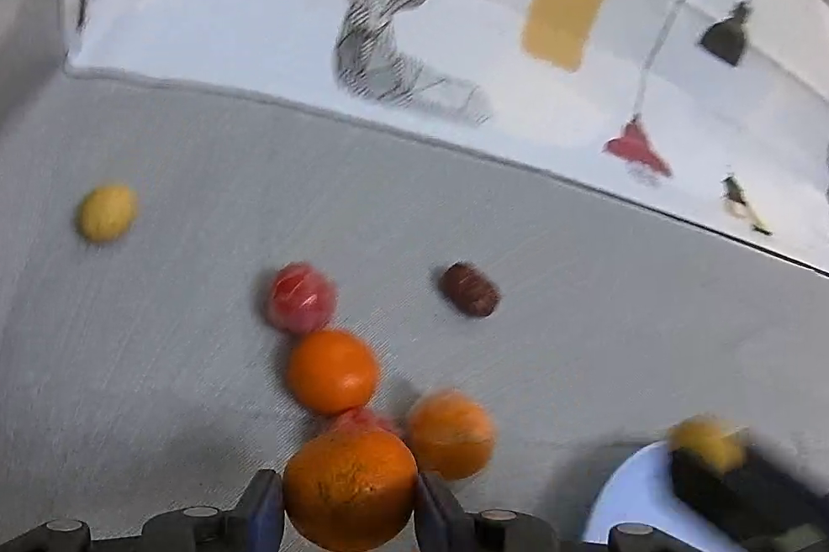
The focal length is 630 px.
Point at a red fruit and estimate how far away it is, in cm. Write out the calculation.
Pixel: (303, 299)
Endpoints: (292, 333), (312, 266)
Size in the image = √((312 - 292)² + (333 - 266)²) = 70 px
Real size ≈ 3.2 cm
Distance from the camera = focal length × real size / size in the image = 630 × 3.2 / 70 = 28.8 cm
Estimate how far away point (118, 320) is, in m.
0.264
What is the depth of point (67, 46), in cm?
31.4
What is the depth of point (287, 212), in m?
0.327
